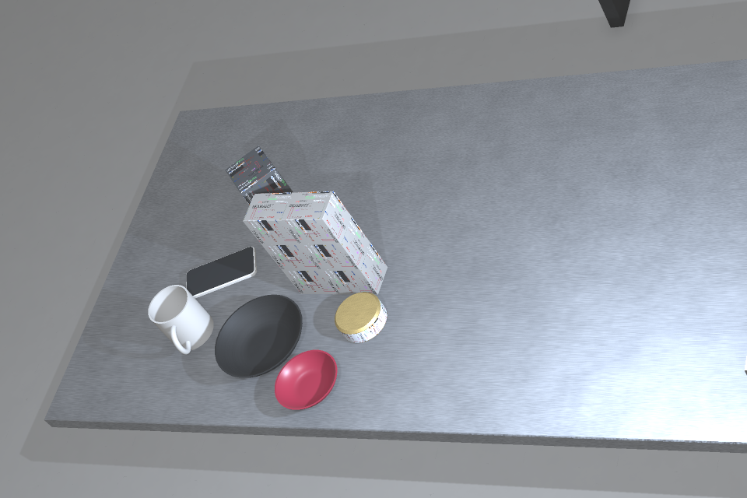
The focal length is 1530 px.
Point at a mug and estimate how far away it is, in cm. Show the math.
Pixel: (180, 318)
Endpoints: (158, 292), (203, 343)
Span in pixels = √((203 - 158)² + (343 - 292)²) = 68 px
Real span ≈ 12.1 cm
Depth = focal length × real span / span in pixels = 1530 × 12.1 / 68 = 272.2 cm
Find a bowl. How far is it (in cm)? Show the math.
Pixel: (306, 380)
Endpoints: (276, 380), (335, 380)
Span in pixels = 335 - 276 = 59 px
Real span ≈ 10.3 cm
Depth = focal length × real span / span in pixels = 1530 × 10.3 / 59 = 267.1 cm
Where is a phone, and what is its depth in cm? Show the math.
Pixel: (222, 272)
Endpoints: (186, 286), (255, 259)
Span in pixels = √((255 - 186)² + (286 - 259)²) = 74 px
Real span ≈ 14.2 cm
Depth = focal length × real span / span in pixels = 1530 × 14.2 / 74 = 293.6 cm
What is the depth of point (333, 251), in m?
2.53
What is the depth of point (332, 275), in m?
2.60
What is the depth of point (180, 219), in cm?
294.9
